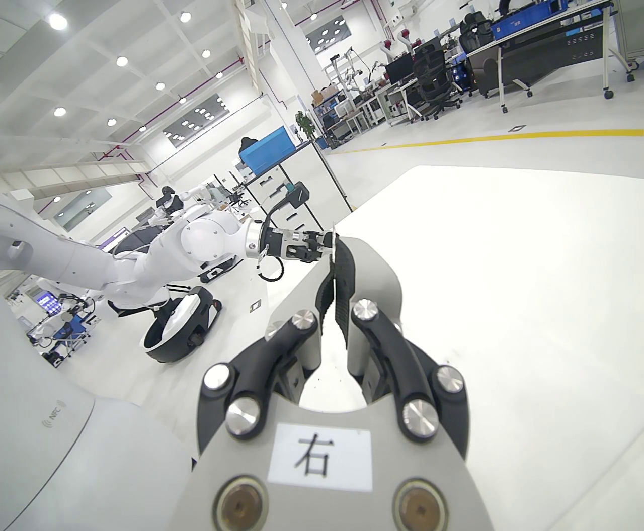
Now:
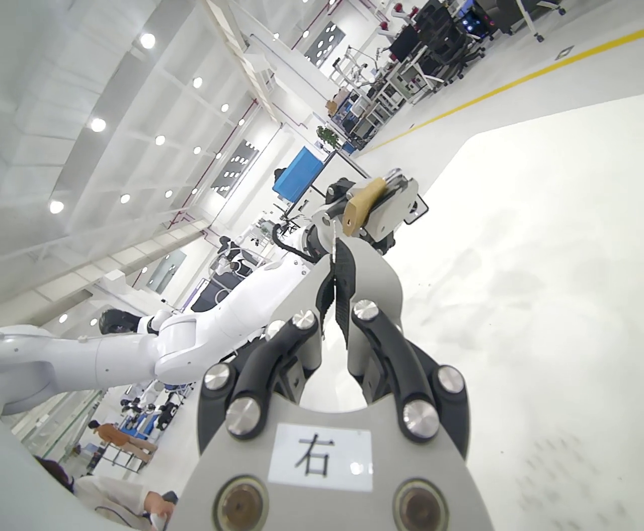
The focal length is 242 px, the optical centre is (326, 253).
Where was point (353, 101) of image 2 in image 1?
[339, 101]
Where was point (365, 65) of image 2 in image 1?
[360, 72]
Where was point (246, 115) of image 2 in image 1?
[226, 70]
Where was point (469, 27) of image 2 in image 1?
[456, 77]
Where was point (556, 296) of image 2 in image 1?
[418, 263]
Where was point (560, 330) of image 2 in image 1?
[414, 278]
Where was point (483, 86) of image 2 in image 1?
[447, 133]
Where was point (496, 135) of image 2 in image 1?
[427, 171]
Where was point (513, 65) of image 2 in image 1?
[476, 124]
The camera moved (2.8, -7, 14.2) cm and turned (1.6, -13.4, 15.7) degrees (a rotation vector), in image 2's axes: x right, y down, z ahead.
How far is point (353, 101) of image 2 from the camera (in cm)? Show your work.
Match in image 1: (339, 101)
Lens distortion: small
Corrected for the turn = (339, 101) rotated by (-1.6, 13.4, -15.7) degrees = (354, 102)
Parallax in x = 354 - 353 = 1 px, too small to triangulate
Estimated depth ~ 556.3 cm
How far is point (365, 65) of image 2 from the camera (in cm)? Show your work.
Match in image 1: (360, 72)
Lens distortion: small
Corrected for the turn = (360, 72) rotated by (-1.6, 13.4, -15.7) degrees = (367, 66)
Parallax in x = 367 - 365 = 2 px, too small to triangulate
Estimated depth ~ 545.7 cm
